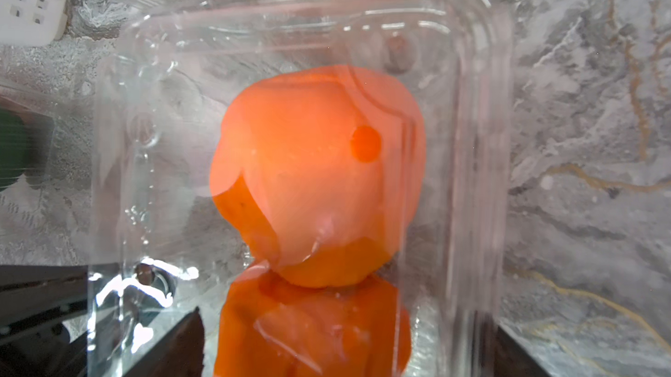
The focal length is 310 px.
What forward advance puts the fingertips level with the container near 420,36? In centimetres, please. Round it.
9 cm.

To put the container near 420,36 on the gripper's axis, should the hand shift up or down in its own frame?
Up.

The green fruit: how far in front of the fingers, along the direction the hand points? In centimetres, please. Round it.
14 cm.

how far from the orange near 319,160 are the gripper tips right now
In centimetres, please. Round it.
5 cm.

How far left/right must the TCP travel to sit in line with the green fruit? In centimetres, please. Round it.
Left: 25 cm.

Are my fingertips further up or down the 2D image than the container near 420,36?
Down.

